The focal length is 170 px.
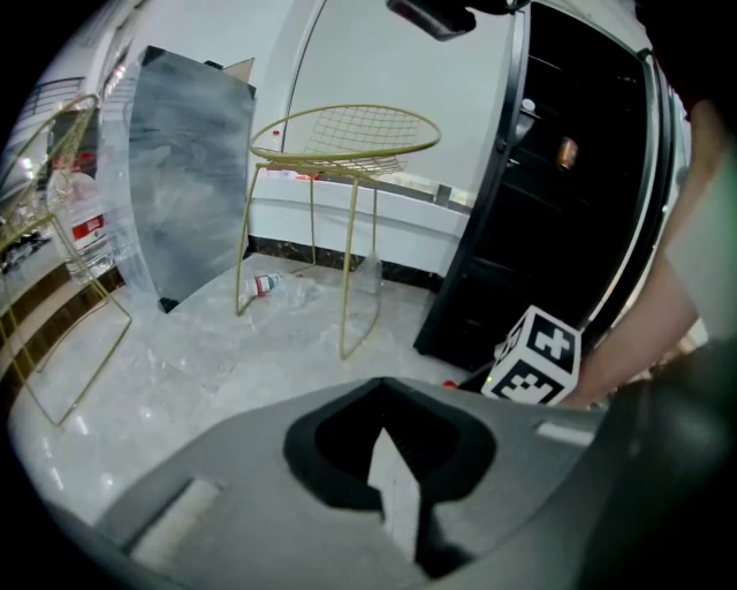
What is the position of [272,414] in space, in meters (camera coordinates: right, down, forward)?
(-0.045, 0.052, 0.060)

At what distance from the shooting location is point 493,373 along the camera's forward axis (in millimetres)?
143

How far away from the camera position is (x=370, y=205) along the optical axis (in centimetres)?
65.0

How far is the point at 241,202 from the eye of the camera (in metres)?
0.601

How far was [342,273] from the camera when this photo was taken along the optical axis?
0.802 m

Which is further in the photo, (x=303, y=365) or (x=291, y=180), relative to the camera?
(x=291, y=180)

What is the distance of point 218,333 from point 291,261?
19.99 inches

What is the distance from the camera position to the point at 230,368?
32.5 centimetres

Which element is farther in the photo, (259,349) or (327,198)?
(327,198)

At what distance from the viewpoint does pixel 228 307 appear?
1.554 ft

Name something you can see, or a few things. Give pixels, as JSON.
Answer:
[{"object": "gold wire rack", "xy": [48, 218]}, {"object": "pale grey marble floor", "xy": [207, 357]}, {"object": "grey marbled panel", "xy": [191, 174]}, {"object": "white wall", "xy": [393, 59]}, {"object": "gold wire table", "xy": [346, 131]}]

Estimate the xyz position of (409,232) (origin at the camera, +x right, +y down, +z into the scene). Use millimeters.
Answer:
(143, -267, 707)

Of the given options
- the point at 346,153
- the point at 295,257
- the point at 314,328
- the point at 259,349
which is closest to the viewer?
the point at 346,153

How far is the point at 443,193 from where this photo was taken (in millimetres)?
770

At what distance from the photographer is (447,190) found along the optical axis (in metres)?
0.759

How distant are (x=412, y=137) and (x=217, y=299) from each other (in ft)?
3.445

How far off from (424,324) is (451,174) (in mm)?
747

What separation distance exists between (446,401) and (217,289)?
774mm
